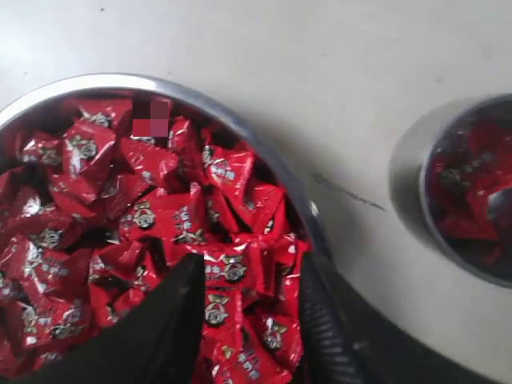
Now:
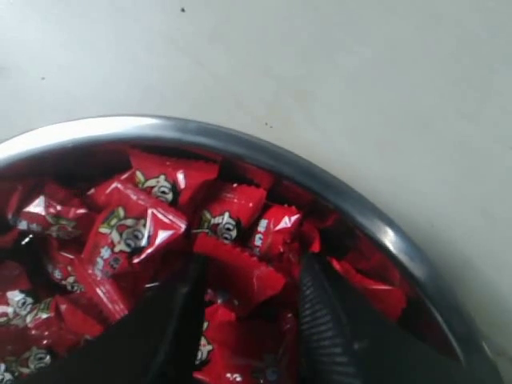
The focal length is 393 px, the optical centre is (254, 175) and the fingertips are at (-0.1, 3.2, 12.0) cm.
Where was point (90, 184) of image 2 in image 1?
[63, 130]
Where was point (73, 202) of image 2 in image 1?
[51, 138]
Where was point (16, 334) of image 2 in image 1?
[33, 220]
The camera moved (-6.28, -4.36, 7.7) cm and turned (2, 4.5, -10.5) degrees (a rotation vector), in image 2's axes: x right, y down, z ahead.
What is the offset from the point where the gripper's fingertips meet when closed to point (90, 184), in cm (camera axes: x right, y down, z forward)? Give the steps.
In image 1: (63, 130)
Lens distortion: small
Without the rotation = (63, 130) rotated by (-2, -4.5, 10.5) degrees = (35, 104)
Shift in y = 104 - 184 = -80 px
Pixels from centre = 104 - 175 = -71 px
Depth = (focal length * move down - pixels from centre * move ahead) / shift = (393 * (-4.36) - (-71) * 7.7) / (-80) = (-1713.48 - (-546.7)) / (-80) = -1166.78 / (-80) = 14.6 cm
Right of the camera = (x - centre x) * depth / focal length = (90 - 254) * 14.6 / 393 = -6.1 cm
Down from the camera = (y - centre y) * depth / focal length = (184 - 175) * 14.6 / 393 = 0.3 cm
From the fingertips = (right, down, depth) - fingertips = (-6.1, 0.3, 14.6) - (-0.1, 3.2, 12.0) = (-6.0, -2.9, 2.6) cm
Would the fingertips close on that exact spot? no
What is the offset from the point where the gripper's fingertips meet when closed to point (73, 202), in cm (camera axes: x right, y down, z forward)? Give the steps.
In image 1: (51, 138)
Lens distortion: small
Without the rotation = (51, 138) rotated by (-2, -4.5, 10.5) degrees = (21, 110)
Shift in y = 110 - 202 = -92 px
Pixels from centre = 110 - 175 = -65 px
Depth = (focal length * move down - pixels from centre * move ahead) / shift = (393 * (-4.36) - (-65) * 7.7) / (-92) = (-1713.48 - (-500.5)) / (-92) = -1212.98 / (-92) = 13.2 cm
Right of the camera = (x - centre x) * depth / focal length = (73 - 254) * 13.2 / 393 = -6.1 cm
Down from the camera = (y - centre y) * depth / focal length = (202 - 175) * 13.2 / 393 = 0.9 cm
From the fingertips = (right, down, depth) - fingertips = (-6.1, 0.9, 13.2) - (-0.1, 3.2, 12.0) = (-6.0, -2.3, 1.2) cm
Would the fingertips close on that exact spot? no
